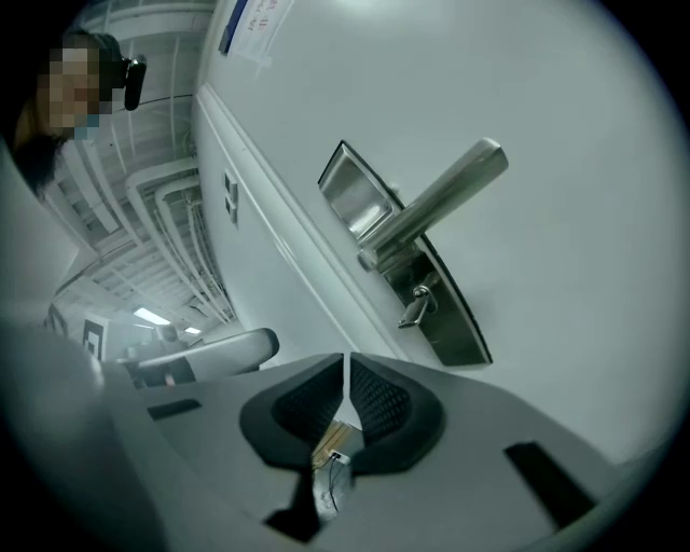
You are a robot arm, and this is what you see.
Q1. Give the depth of the point at (273, 175) relative to the camera. No need to be exact.
A1. 27 centimeters

Q2. Estimate the camera's range to the point at (313, 214). No need to be exact.
A2. 25 centimeters

Q3. Tell me how far into the scene the point at (410, 344) sits, measured from the camera. No need to be exact.
A3. 24 centimeters

Q4. How far from the point at (273, 175) is the point at (410, 344)? No need to be exact.
A4. 39 centimeters

Q5. Give me the difference in range between the point at (202, 298) and the point at (424, 182), the first being farther. No need to be exact.
A5. 209 centimeters

Q6. How far away from the viewer does the point at (491, 318) sit? No need to be exact.
A6. 14 centimeters

Q7. Estimate, in the real 3D scene, the distance from the point at (313, 214) to the point at (491, 318). No need to be exact.
A7. 28 centimeters

Q8. What depth does the camera see the point at (404, 215) at? No need to be exact.
A8. 10 centimeters

